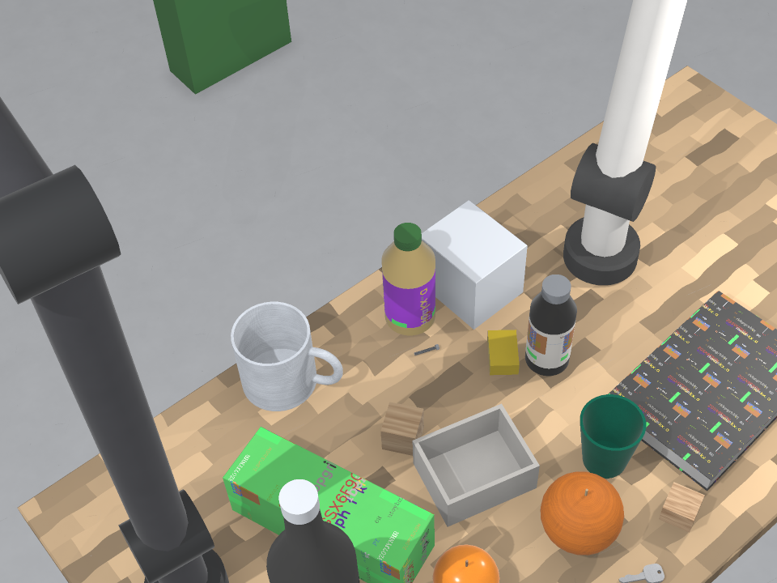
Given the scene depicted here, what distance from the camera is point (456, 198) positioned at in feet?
8.237

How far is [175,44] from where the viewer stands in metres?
2.666

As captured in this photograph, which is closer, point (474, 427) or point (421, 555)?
point (421, 555)

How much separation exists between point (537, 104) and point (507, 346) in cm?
148.6

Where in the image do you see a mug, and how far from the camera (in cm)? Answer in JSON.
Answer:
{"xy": [276, 343], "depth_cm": 131.9}

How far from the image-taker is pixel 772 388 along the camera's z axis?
1.249 m

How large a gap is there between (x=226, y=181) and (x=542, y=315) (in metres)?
1.468

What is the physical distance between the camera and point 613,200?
4.149 feet

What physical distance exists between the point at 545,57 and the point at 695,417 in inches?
67.13

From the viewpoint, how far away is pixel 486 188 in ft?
8.290

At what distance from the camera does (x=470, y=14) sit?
2.892 m

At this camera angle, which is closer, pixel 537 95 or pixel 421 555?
pixel 421 555

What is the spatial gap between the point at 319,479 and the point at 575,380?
32.7cm

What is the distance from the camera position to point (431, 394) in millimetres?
1287

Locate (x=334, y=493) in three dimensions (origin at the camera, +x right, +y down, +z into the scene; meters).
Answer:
(-0.053, 0.199, 1.135)

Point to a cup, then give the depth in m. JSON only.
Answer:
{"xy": [610, 431], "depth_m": 1.226}

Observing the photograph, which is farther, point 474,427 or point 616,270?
point 616,270

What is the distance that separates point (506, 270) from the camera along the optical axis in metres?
1.302

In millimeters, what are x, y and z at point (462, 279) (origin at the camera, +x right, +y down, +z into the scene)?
(83, -13, 1290)
